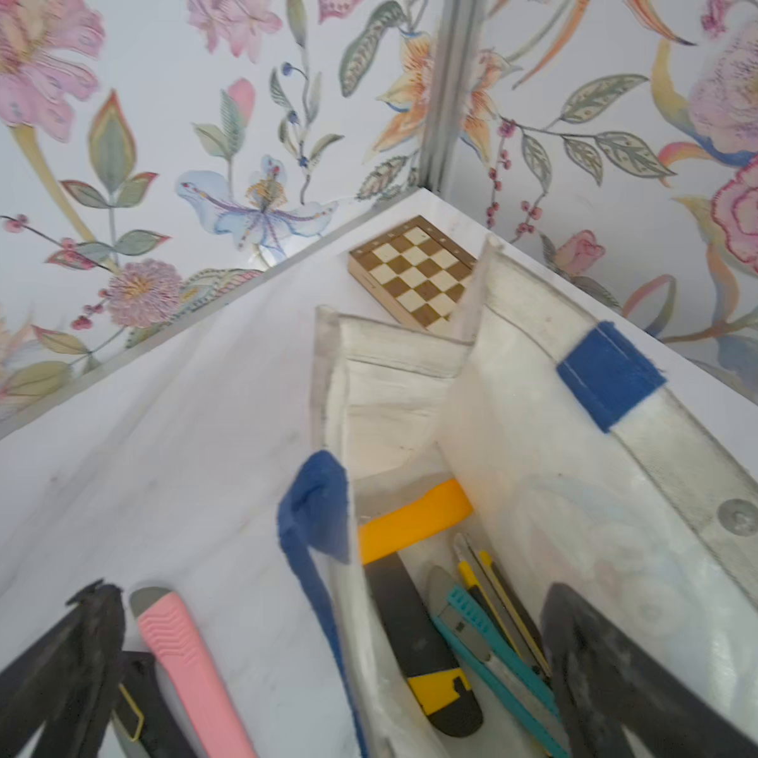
According to the camera on the gripper, do we move up or down to point at the teal art knife at pixel (474,623)?
Answer:
down
What forward distance along the approach axis separates the fingertips from the orange-yellow bar at pixel (417,519), in meters? Just the number.
Answer:
0.201
How far does the orange-yellow bar at pixel (417,519) sit to either side of the jaws, in meters? Just the number. Use signs: + is right.
Answer:
+0.069
How far do I shift left or right to line up with the teal art knife at pixel (474,623), in meters? Just the number. Count right as positive.
Answer:
+0.107
The pink art knife at pixel (187,661), left or right of the fingertips, and how much, in meters? Just the number. Use signs: + is right.
Answer:
-0.111
Is moving up or moving down in the wrist cam view what aims the gripper at the pink art knife at pixel (187,661)?
Answer:
down
Quick one: depth of the pink art knife at pixel (187,661), in meters? Just the number.
Answer:
0.319
